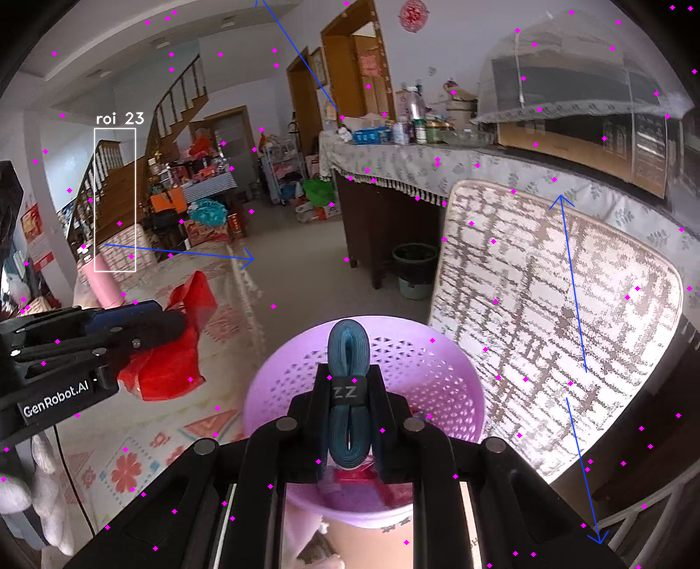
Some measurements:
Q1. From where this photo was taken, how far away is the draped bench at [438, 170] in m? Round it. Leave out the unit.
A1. 0.77

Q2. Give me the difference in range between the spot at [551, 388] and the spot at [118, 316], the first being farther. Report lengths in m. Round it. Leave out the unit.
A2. 0.17

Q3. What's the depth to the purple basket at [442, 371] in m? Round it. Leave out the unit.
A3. 0.27

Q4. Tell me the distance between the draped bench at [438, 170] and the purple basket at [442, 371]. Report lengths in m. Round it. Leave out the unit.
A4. 0.74

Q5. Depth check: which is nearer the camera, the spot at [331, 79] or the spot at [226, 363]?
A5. spot at [226, 363]

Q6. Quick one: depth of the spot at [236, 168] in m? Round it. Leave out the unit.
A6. 4.13

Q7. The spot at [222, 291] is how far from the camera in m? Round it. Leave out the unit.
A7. 0.44

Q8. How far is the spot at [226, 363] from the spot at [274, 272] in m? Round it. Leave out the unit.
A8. 1.86

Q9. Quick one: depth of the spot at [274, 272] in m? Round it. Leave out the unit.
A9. 2.09

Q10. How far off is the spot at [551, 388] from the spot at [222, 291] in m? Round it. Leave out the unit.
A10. 0.56

